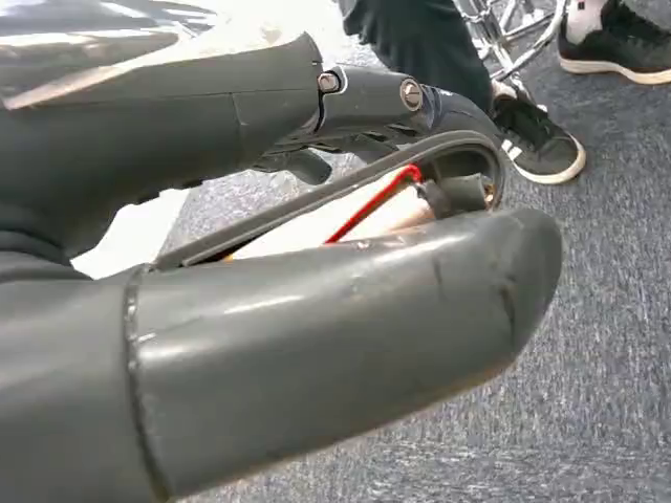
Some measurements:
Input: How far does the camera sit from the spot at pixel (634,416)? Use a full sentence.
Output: The distance from the camera to the spot at pixel (634,416) is 0.538 meters.
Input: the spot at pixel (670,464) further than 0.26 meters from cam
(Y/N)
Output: Y
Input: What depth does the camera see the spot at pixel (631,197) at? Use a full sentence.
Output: The z-distance from the camera to the spot at pixel (631,197) is 0.713 meters.
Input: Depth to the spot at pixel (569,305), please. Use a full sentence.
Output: The camera sees the spot at pixel (569,305) at a depth of 0.681 meters.
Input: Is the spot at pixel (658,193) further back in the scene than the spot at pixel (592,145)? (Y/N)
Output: N
